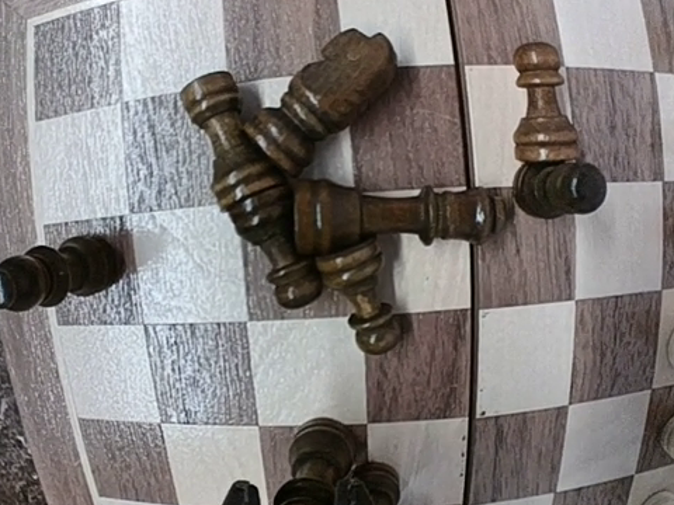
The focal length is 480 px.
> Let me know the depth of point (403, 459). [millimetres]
approx. 126 millimetres
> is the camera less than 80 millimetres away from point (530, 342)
no
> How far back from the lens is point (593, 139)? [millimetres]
approx. 113 millimetres
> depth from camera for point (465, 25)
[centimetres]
approx. 11.0 centimetres
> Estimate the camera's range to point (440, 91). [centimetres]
approx. 11.2 centimetres
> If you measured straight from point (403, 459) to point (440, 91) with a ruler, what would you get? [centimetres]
approx. 9.8 centimetres
